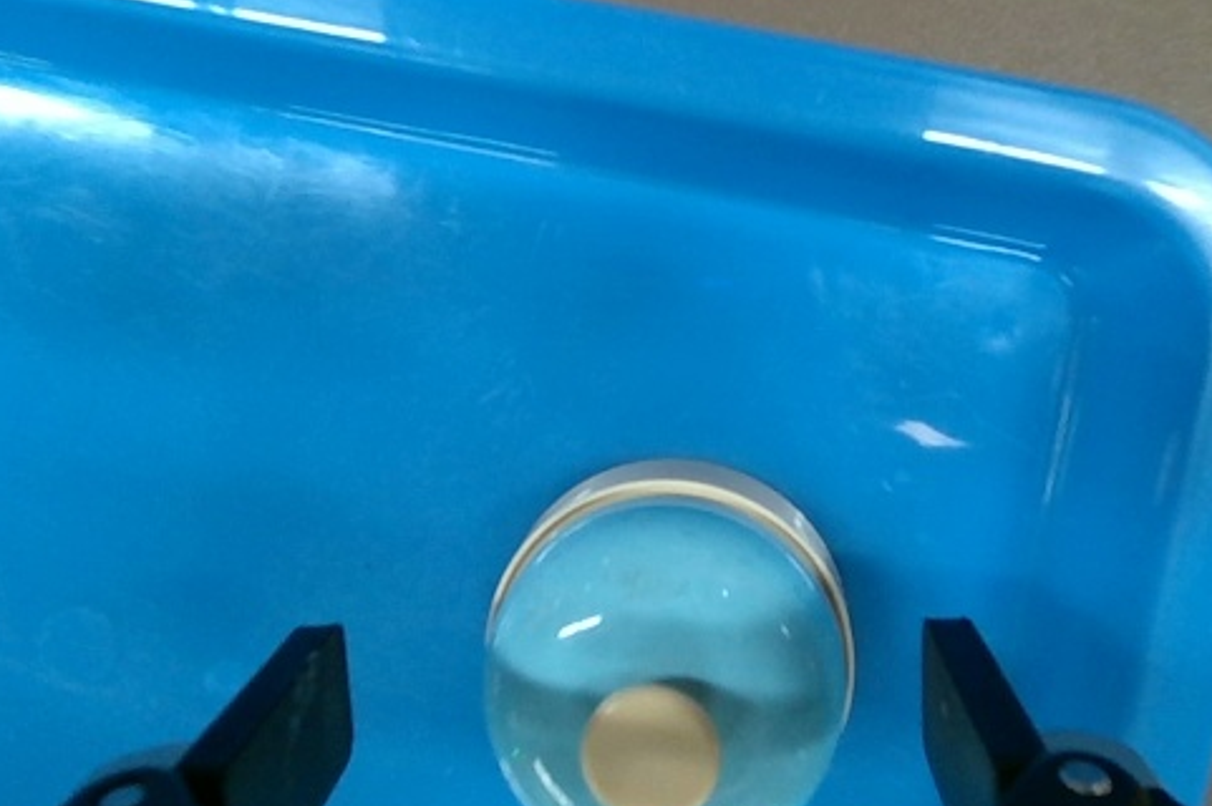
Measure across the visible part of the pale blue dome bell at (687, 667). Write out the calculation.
Physical size: about 5.9 cm
Opposite edges: (487, 667), (855, 667)
Size in the image = 855 - 487 = 368 px
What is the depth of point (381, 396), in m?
0.18
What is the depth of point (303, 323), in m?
0.18
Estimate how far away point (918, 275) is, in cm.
17.2
